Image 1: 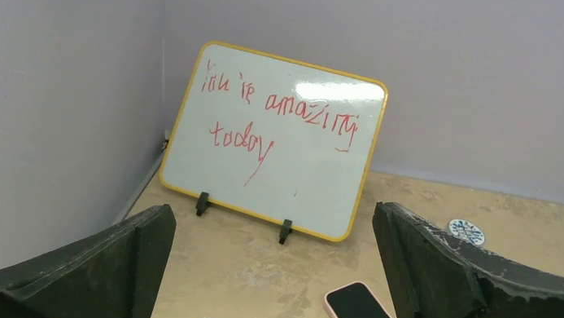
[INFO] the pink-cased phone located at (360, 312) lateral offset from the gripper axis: right 0.10 m
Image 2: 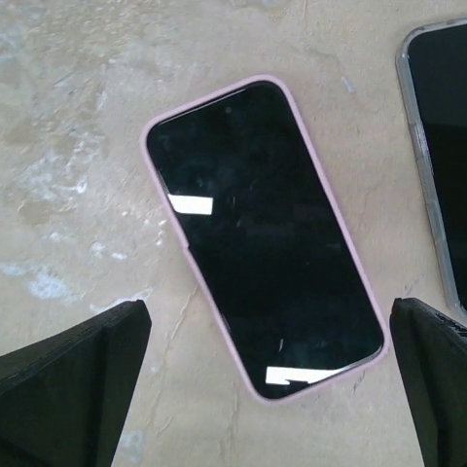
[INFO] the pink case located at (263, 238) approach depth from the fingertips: 0.05 m
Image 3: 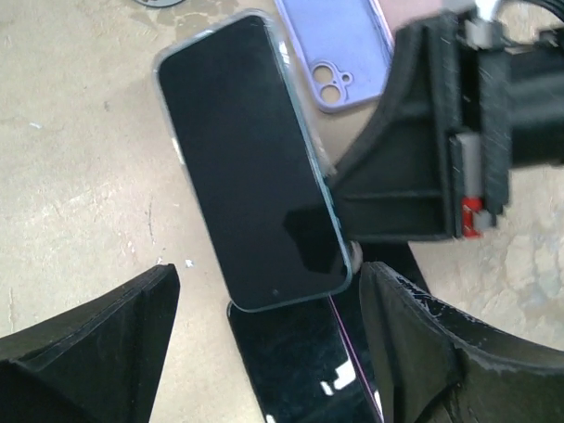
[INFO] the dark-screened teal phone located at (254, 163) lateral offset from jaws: left 0.01 m
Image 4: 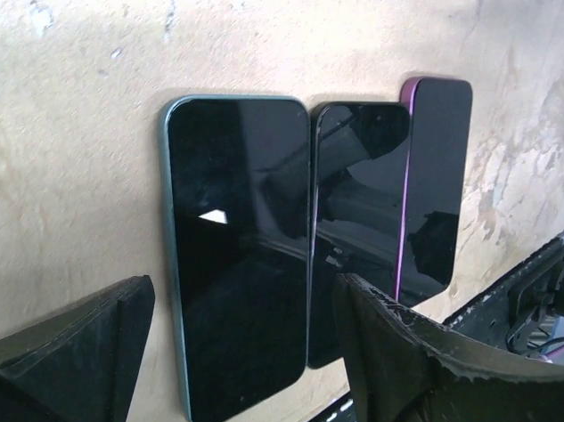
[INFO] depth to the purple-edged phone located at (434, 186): 0.24 m
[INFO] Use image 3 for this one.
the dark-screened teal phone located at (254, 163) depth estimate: 0.21 m
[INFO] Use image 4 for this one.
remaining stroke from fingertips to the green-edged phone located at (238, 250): 0.02 m
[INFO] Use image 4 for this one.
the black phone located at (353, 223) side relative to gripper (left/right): right
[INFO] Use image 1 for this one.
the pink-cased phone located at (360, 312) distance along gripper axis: 0.08 m
